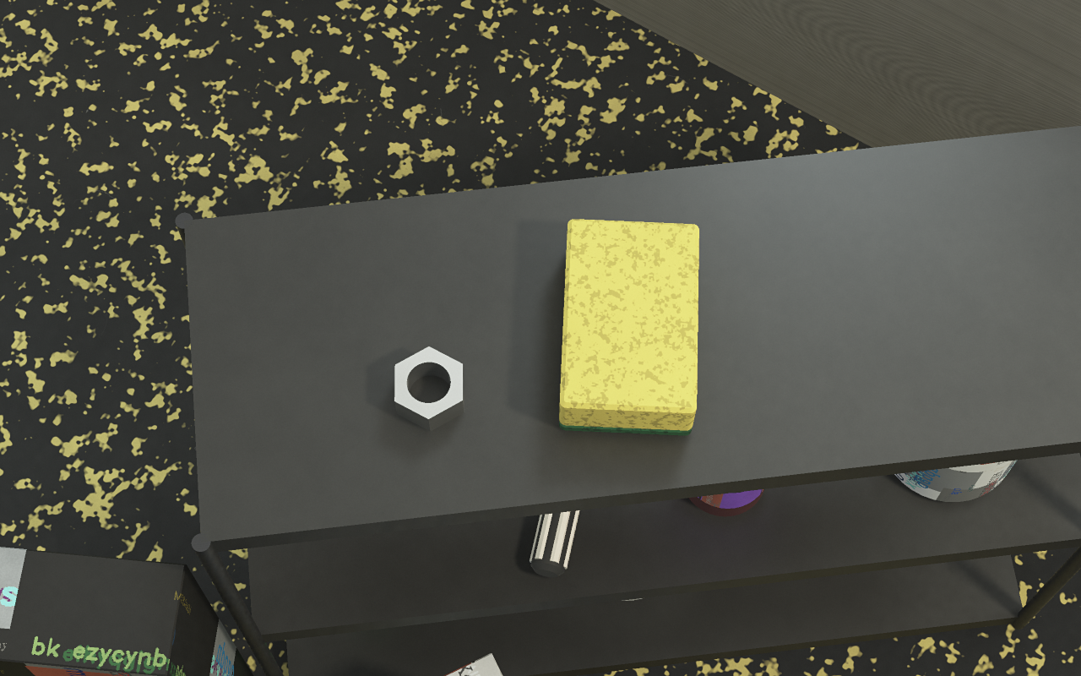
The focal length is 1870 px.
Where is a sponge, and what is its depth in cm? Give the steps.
Position in the image: (630, 328)
Opposite edges: (626, 433), (635, 222)
Span in pixels = √((635 - 626)² + (433 - 222)²) = 211 px
True span ≈ 10.2 cm
Distance = focal length × true span / span in pixels = 1870 × 10.2 / 211 = 90.4 cm
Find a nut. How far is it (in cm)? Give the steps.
Position in the image: (421, 368)
Opposite edges: (429, 346), (429, 430)
Span in pixels = 430 - 346 = 84 px
True span ≈ 4.0 cm
Distance = focal length × true span / span in pixels = 1870 × 4.0 / 84 = 89.0 cm
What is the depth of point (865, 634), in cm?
121.6
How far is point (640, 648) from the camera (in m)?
1.21
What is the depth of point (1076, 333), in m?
0.92
